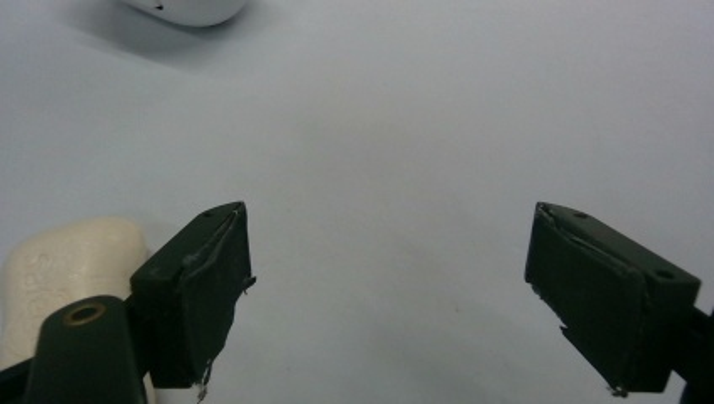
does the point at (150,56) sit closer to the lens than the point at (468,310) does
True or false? False
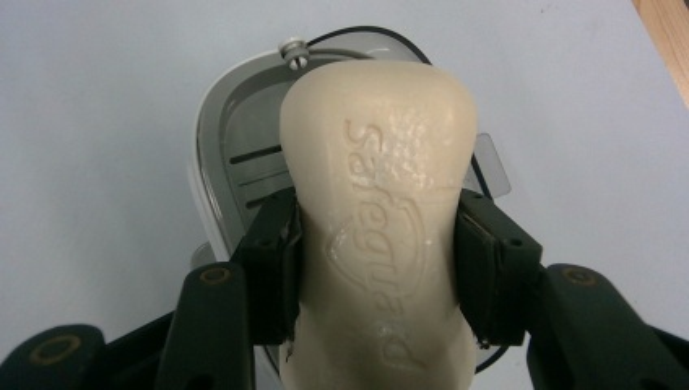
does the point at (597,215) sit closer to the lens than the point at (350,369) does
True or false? False
